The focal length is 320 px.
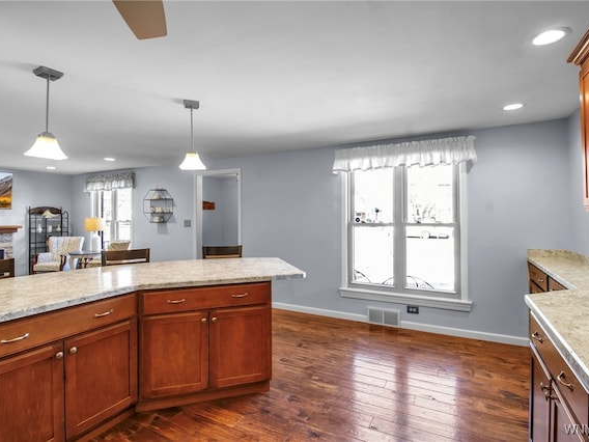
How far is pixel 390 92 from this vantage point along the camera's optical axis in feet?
8.16

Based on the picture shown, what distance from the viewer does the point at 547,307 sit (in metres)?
1.47

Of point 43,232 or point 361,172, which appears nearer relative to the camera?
point 361,172

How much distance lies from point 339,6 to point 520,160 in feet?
9.36

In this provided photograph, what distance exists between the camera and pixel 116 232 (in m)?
6.54

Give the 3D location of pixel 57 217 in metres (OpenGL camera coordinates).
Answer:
(-5.23, 0.08, -6.99)

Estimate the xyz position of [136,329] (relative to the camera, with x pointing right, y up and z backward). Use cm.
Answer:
(-104, -71, -208)

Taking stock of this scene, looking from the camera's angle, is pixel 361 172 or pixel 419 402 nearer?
pixel 419 402

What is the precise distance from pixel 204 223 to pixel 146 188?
1.43 metres

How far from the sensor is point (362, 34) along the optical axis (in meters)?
1.71

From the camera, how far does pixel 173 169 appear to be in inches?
225

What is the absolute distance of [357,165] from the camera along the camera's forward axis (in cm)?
403

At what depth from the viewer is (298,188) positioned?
456cm

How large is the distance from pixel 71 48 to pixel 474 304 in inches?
165

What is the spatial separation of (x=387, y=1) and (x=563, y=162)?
9.41 feet

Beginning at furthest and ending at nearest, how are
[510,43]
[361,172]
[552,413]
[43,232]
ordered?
[43,232]
[361,172]
[510,43]
[552,413]

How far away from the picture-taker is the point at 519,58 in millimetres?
1956

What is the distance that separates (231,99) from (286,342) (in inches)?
98.3

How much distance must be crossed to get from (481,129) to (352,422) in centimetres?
319

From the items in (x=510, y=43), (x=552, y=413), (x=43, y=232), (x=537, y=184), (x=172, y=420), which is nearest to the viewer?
(x=552, y=413)

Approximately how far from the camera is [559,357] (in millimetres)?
1196

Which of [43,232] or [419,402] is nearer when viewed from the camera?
[419,402]

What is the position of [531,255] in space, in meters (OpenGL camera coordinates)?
(2.42, -0.35, -3.23)
